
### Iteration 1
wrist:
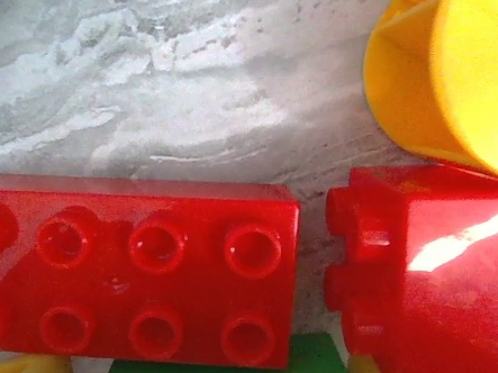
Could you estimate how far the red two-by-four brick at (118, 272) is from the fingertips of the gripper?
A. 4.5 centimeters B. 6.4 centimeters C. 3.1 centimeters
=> C.

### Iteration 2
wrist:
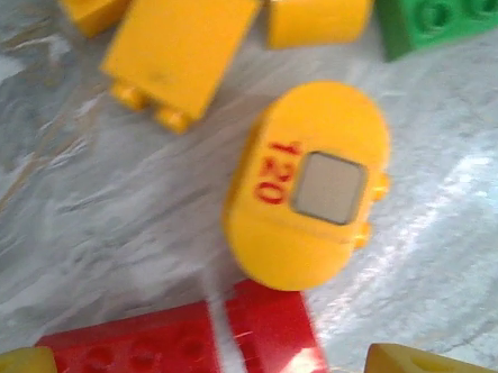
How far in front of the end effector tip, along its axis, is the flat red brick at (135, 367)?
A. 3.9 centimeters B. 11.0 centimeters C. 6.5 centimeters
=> A.

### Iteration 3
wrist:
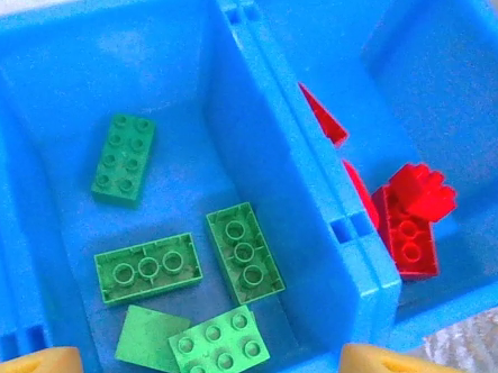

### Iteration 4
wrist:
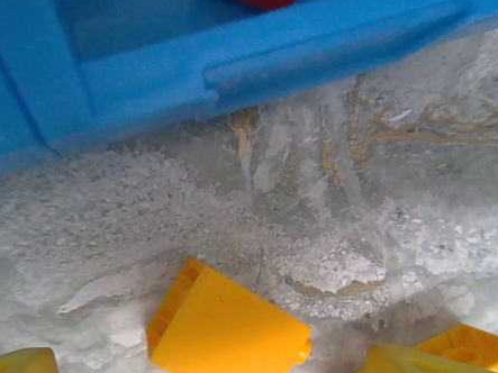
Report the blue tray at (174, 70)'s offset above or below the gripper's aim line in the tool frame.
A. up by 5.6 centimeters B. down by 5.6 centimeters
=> A.
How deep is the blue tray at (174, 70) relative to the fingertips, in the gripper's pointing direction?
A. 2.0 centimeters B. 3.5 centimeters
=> B.
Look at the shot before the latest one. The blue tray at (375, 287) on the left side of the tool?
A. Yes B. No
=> B.
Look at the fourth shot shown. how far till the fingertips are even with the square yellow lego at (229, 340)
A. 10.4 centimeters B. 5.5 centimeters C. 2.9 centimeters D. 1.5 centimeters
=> C.
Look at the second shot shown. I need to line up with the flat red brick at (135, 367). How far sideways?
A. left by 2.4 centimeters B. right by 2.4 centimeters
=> A.
